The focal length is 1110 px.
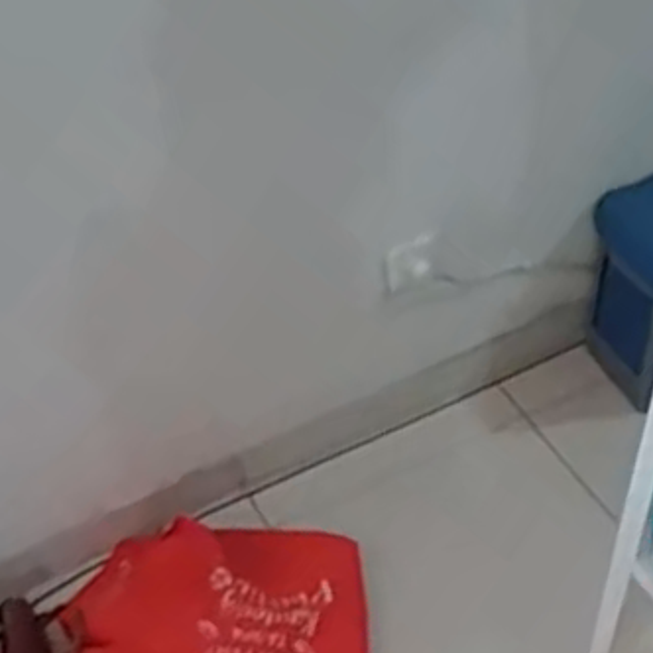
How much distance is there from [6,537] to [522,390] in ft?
2.876

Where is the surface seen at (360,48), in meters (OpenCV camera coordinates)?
(0.041, -0.305, 1.283)

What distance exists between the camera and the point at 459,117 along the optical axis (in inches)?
58.21

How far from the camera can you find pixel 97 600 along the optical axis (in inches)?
63.39

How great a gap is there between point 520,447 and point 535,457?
3.1 centimetres

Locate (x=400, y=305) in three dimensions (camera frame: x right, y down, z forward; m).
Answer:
(0.117, -0.030, 1.753)

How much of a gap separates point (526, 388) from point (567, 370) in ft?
0.255

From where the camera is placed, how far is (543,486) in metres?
1.826

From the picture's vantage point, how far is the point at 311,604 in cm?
155.0

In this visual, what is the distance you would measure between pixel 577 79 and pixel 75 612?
101.2cm

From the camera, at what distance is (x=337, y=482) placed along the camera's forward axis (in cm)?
186.2

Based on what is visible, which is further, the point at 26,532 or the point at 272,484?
the point at 272,484

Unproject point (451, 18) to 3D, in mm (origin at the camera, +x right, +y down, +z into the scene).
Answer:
(148, -354, 1341)

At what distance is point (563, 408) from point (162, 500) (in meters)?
0.682

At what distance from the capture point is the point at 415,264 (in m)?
1.682

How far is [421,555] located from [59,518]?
1.940 ft

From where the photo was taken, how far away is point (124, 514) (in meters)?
1.730

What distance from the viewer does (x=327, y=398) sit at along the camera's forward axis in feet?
6.016

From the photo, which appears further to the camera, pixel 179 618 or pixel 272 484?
pixel 272 484

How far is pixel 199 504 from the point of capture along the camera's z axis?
5.931 ft
